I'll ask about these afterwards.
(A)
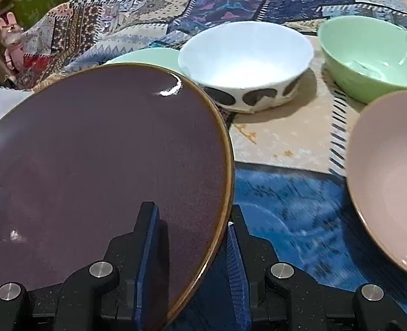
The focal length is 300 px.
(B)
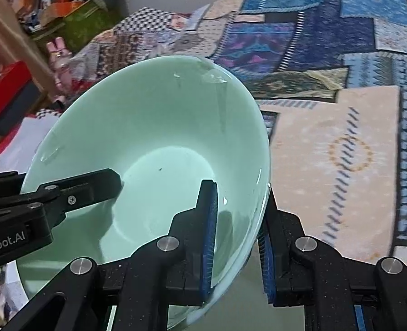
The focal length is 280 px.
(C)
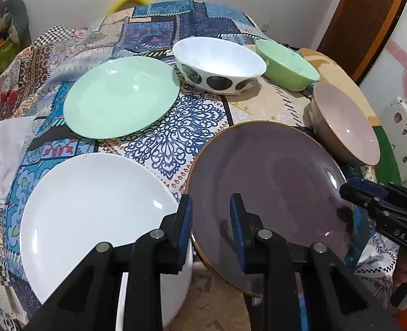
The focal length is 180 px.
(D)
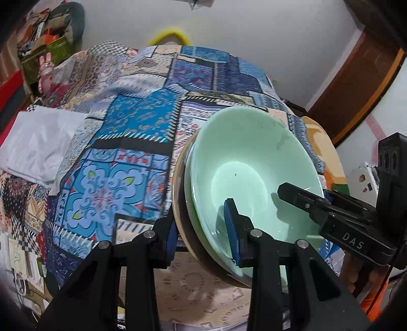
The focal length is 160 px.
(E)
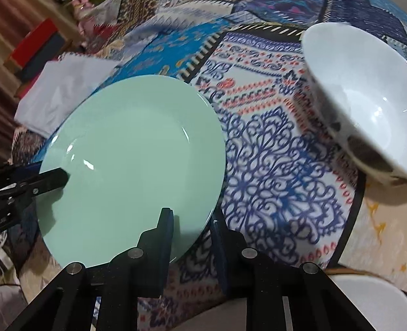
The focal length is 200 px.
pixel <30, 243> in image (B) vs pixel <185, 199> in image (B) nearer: pixel <30, 243> in image (B)
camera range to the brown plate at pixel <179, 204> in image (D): 9.5cm
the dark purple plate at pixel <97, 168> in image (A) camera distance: 15.8cm
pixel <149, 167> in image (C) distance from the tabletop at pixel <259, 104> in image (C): 17.0cm
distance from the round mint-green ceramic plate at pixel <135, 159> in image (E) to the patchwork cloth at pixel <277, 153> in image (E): 10.7cm
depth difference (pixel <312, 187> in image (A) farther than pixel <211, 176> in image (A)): 10.0cm
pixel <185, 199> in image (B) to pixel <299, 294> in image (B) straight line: 9.2cm
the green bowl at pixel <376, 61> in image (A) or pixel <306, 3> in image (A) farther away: pixel <306, 3> in image (A)
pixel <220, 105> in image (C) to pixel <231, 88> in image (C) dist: 2.8cm
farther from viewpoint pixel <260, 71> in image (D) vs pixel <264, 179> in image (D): pixel <260, 71> in image (D)
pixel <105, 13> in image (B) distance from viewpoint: 148.0cm
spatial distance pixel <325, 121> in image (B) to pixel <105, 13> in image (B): 162.7cm
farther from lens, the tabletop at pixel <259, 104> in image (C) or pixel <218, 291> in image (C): the tabletop at pixel <259, 104> in image (C)
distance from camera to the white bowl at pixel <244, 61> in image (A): 34.7cm
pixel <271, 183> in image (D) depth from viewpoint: 16.0cm
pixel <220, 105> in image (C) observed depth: 22.8cm
